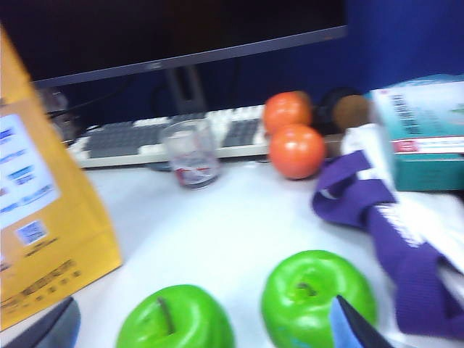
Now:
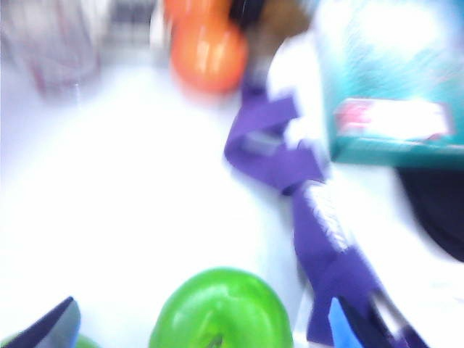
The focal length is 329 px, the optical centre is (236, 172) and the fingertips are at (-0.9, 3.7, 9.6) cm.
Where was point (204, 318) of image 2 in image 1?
[296, 277]
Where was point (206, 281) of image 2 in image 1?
[297, 256]
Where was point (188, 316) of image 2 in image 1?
[283, 278]
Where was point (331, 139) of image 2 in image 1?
[394, 171]
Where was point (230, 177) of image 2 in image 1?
[319, 227]
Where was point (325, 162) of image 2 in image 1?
[392, 189]
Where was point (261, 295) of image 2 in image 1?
[342, 260]
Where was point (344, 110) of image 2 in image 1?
[398, 145]
